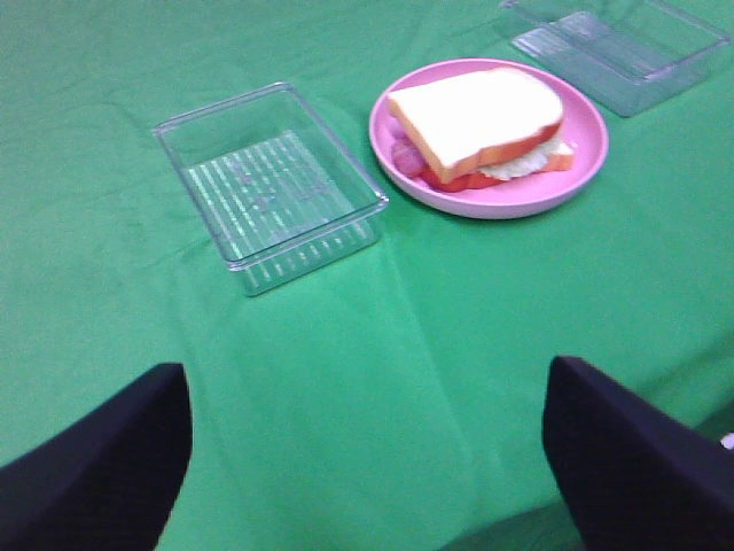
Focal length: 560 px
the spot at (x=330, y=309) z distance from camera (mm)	429
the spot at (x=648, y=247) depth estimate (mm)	461
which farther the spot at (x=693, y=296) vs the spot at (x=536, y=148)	spot at (x=536, y=148)
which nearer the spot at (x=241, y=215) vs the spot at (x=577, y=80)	spot at (x=241, y=215)
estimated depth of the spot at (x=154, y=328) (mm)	424
